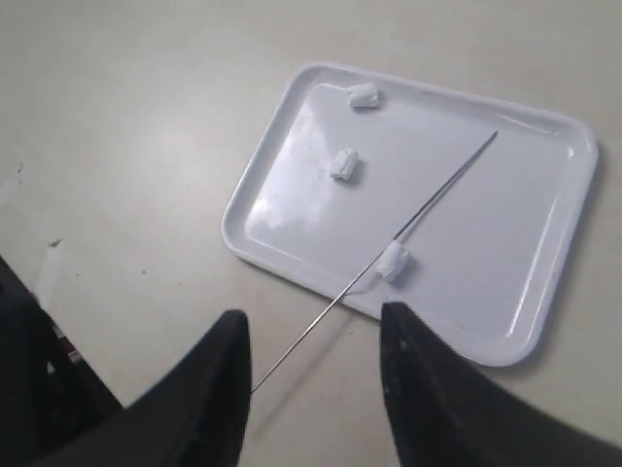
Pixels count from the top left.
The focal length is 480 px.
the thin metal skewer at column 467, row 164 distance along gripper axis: 27.7 centimeters
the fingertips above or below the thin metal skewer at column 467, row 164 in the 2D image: below
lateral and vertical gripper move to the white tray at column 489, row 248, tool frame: 13.7 centimeters right, 7.8 centimeters down
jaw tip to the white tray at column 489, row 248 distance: 27.8 centimeters
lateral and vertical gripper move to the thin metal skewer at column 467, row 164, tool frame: 13.0 centimeters right, 2.5 centimeters down
